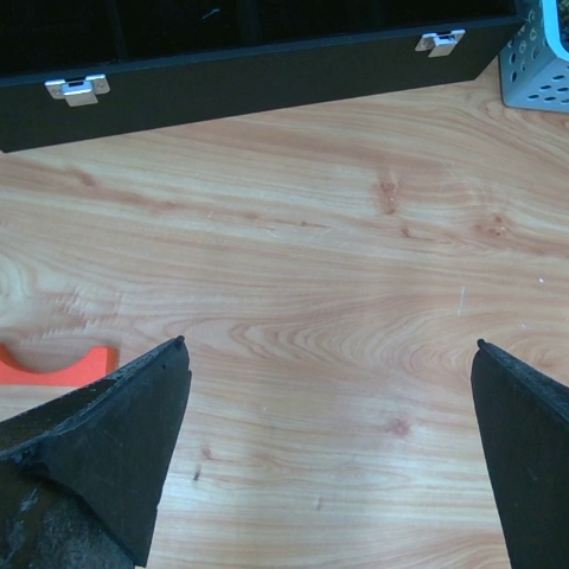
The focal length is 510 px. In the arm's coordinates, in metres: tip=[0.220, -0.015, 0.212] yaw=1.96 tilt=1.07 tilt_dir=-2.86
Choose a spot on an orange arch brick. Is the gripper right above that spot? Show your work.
Orange arch brick: at (37, 377)
Spot straight below the gripper: (269, 364)
Gap right in the image ≈ -0.135 m
Gap up in the image ≈ -0.011 m
Image right, in the arm's axes = (cos(yaw), sin(yaw)) = (cos(1.96), sin(1.96)) = (-0.379, 0.925)
Image up, in the arm's axes = (-sin(yaw), cos(yaw)) = (-0.925, -0.379)
Move = gap right * image right + gap up * image up = -0.135 * (-0.379, 0.925) + (-0.011) * (-0.925, -0.379) = (0.061, -0.121) m
New position = tip + move = (0.220, -0.015) + (0.061, -0.121) = (0.281, -0.136) m
Distance to move = sqrt(0.061^2 + (-0.121)^2) = 0.136 m
Lined up (within 0.02 m)? 0.136 >= 0.02, so no
